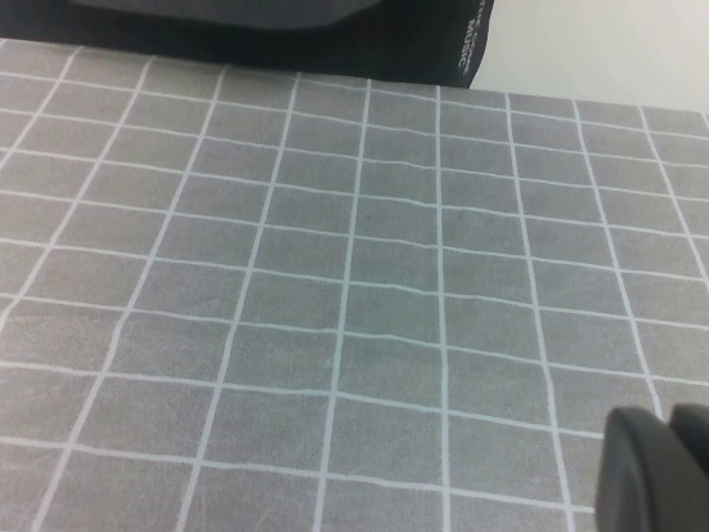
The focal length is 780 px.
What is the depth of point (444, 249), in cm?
52.4
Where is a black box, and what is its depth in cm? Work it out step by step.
Location: (246, 32)
Edge pixels: (72, 44), (485, 44)
Size in the image = 485 - 72 = 413 px
Real size ≈ 35.8 cm
Depth = focal length · real size / size in the image = 780 · 35.8 / 413 = 67.6 cm
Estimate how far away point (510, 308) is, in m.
0.484
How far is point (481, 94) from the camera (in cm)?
70.9
